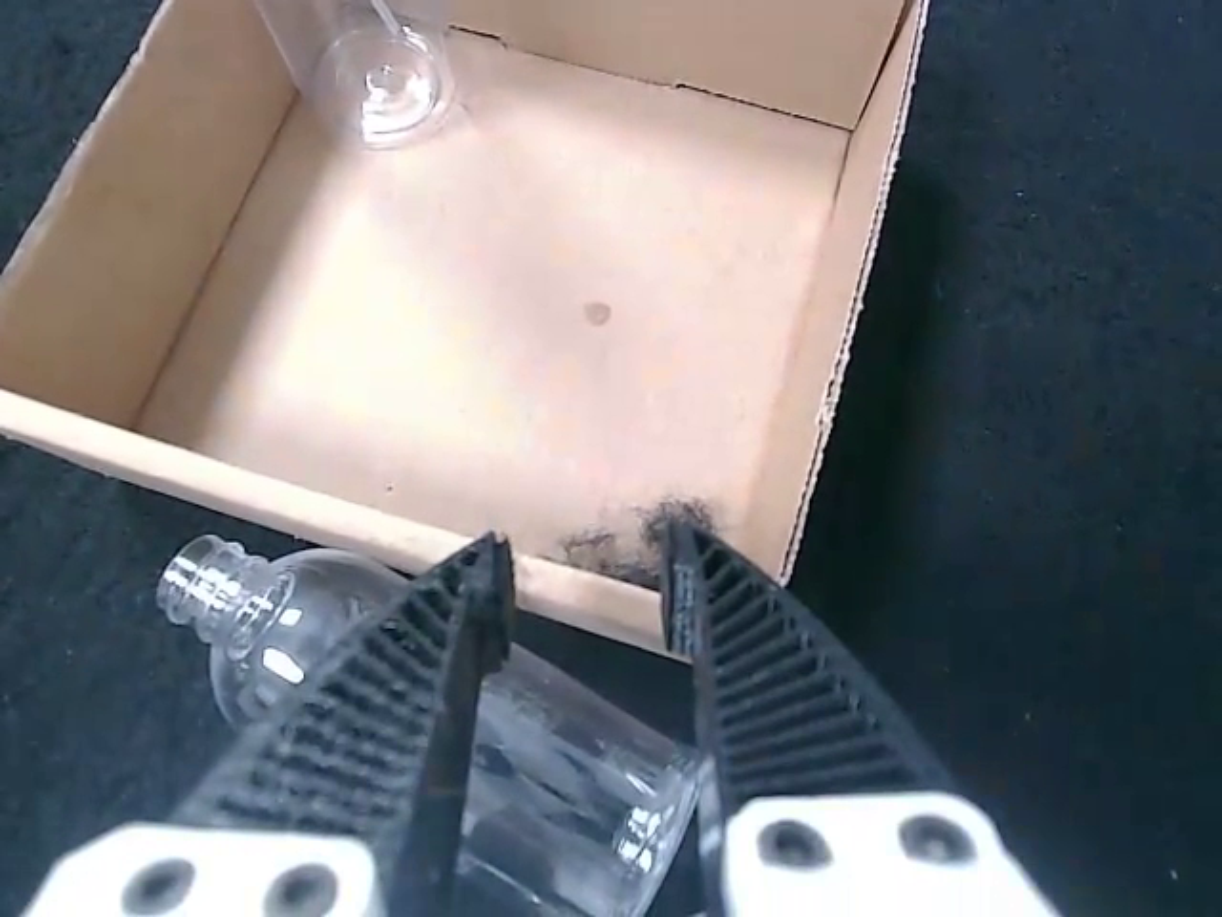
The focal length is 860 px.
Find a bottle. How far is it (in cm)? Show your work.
Location: (367, 58)
Edge pixels: (291, 74), (451, 74)
Size in the image = 451 - 291 = 160 px
Real size ≈ 4.2 cm
Distance = focal length * real size / size in the image = 860 * 4.2 / 160 = 22.6 cm
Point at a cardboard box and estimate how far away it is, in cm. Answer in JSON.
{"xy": [554, 323], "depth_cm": 21.9}
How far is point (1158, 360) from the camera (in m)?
0.213
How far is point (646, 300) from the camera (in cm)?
22.0
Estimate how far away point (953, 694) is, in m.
0.191
